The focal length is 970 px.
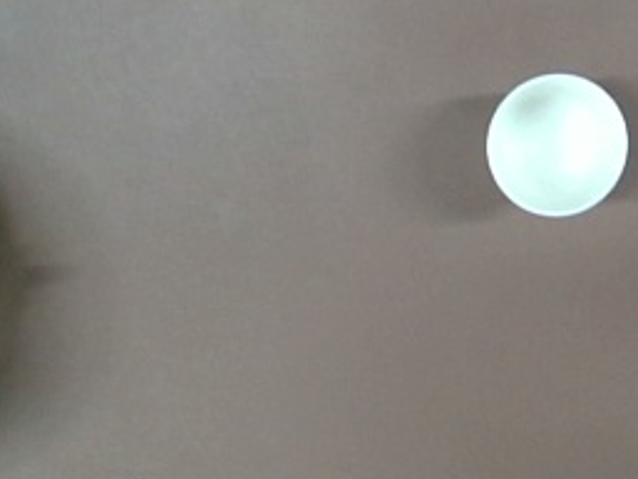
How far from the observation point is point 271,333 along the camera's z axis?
63.7 cm

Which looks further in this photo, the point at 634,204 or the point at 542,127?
the point at 634,204

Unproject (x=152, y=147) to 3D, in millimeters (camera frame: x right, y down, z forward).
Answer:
(-101, -59, 628)

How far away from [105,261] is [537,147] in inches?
11.22

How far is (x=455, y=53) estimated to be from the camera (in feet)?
1.934

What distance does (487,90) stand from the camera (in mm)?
590

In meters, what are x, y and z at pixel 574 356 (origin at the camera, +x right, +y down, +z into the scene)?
(0.165, 0.076, 0.609)

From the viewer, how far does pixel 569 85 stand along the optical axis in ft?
1.693

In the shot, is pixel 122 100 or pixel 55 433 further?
pixel 55 433

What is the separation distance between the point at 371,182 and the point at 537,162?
11.6cm

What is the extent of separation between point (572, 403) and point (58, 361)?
1.088 feet

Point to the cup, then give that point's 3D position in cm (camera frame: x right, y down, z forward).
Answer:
(559,142), at (13.8, -5.6, 54.0)

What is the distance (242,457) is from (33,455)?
0.135 metres

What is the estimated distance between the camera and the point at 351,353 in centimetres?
63.1

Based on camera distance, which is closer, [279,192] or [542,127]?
[542,127]

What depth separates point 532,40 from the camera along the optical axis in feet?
1.905

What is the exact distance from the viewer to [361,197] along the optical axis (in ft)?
2.012

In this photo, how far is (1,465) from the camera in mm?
679
